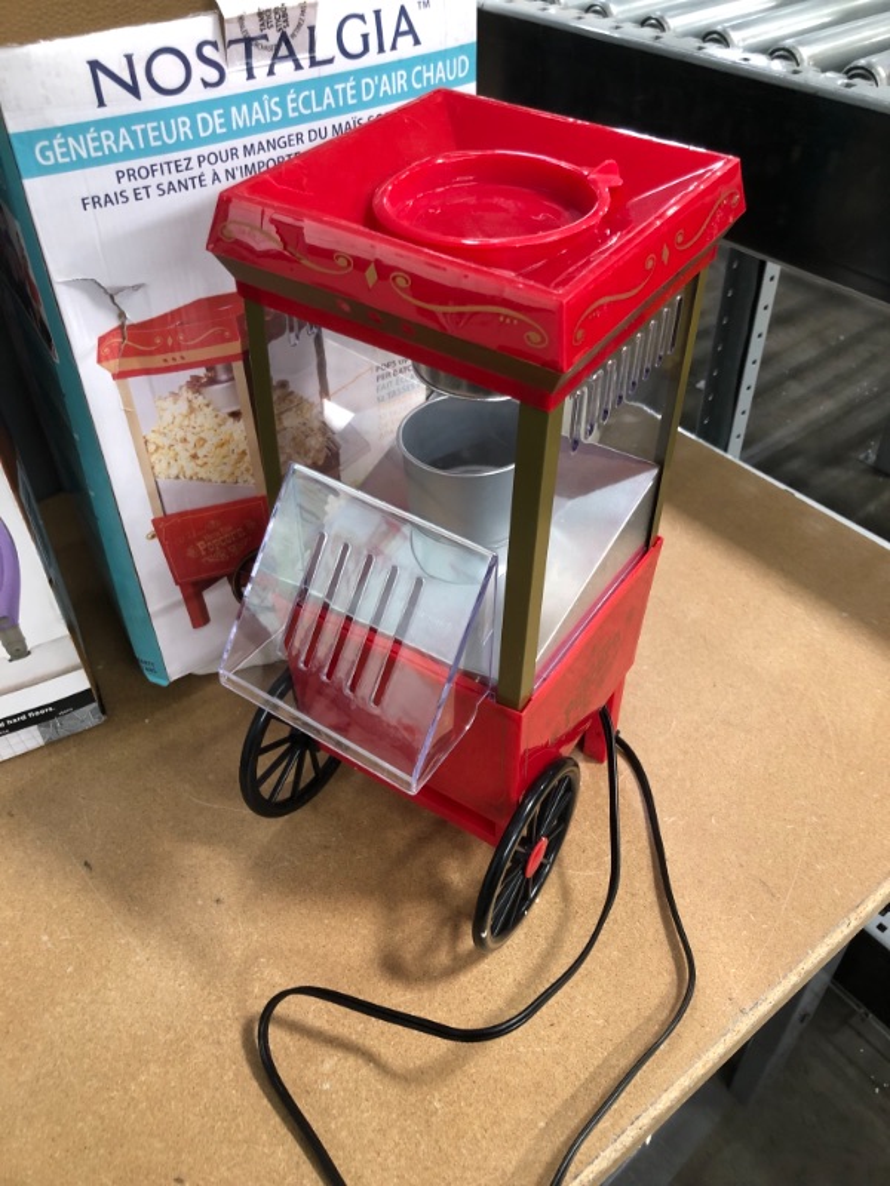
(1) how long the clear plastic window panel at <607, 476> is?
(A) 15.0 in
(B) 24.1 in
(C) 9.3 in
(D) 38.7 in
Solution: (C)
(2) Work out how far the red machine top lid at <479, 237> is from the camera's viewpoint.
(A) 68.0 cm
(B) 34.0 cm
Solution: (A)
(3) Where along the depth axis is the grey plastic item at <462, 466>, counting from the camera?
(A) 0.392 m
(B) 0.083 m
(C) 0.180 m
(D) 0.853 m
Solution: (D)
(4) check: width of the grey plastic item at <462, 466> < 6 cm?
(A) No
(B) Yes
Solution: (A)
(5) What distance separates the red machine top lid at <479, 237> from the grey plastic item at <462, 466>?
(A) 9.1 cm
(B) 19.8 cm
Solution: (B)
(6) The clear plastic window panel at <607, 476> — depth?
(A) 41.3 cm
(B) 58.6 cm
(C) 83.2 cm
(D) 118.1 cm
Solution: (C)
